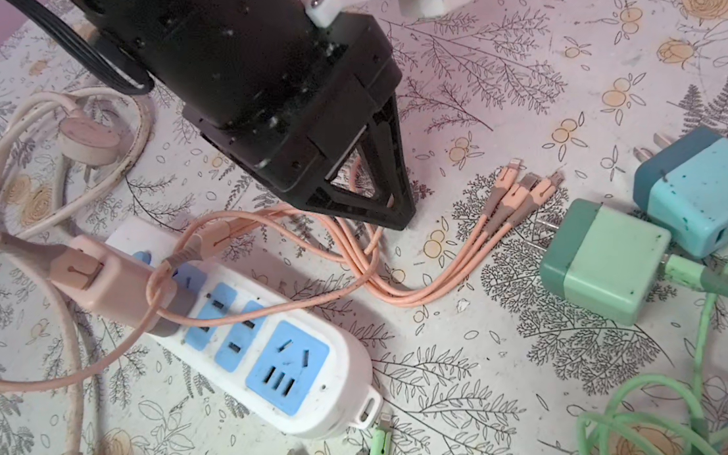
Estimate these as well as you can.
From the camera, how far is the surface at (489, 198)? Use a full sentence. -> The depth at the surface at (489, 198) is 24.1 centimetres.
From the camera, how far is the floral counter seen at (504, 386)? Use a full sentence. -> The depth at the floral counter seen at (504, 386) is 19.7 centimetres.
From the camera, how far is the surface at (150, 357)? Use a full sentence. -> The depth at the surface at (150, 357) is 29.2 centimetres.
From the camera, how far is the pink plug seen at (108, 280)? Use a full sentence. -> The depth at the pink plug seen at (108, 280) is 22.1 centimetres.
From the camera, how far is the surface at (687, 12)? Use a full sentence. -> The depth at the surface at (687, 12) is 24.8 centimetres.
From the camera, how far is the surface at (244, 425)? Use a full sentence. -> The depth at the surface at (244, 425) is 24.5 centimetres.
